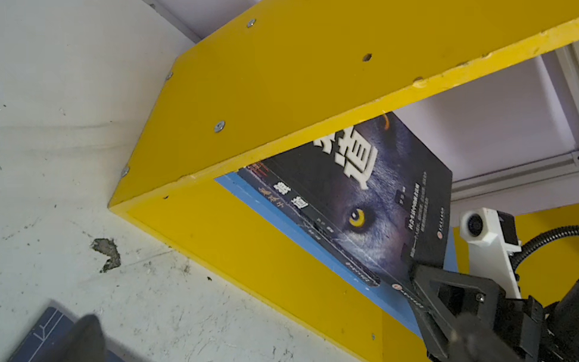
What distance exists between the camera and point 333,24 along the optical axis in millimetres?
288

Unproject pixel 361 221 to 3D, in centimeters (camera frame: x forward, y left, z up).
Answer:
(36.2, -6.2, -3.0)

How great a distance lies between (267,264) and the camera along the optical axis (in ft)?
1.713

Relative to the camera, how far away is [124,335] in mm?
372

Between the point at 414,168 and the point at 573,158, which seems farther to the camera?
the point at 573,158

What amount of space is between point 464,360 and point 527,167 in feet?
2.571

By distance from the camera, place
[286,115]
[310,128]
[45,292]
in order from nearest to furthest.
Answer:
1. [310,128]
2. [286,115]
3. [45,292]

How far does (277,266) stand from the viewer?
53.6cm

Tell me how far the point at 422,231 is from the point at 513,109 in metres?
0.367

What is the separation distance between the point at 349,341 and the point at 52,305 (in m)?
0.421

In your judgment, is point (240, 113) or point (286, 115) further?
point (240, 113)

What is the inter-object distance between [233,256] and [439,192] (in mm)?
238

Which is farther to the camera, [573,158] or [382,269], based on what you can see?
[573,158]

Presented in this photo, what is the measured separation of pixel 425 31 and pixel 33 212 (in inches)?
12.60

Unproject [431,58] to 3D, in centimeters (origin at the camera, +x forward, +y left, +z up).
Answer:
(20.7, -7.5, 6.1)

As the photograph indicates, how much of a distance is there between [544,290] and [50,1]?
0.689 meters

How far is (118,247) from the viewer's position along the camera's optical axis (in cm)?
38.1

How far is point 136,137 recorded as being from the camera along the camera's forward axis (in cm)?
41.6

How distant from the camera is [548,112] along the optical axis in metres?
0.643

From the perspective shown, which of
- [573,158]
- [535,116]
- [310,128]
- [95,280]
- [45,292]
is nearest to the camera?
[310,128]

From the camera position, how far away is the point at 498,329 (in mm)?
376

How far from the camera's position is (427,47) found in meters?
0.213

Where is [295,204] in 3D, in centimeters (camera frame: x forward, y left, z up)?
(33.5, -0.4, -1.5)
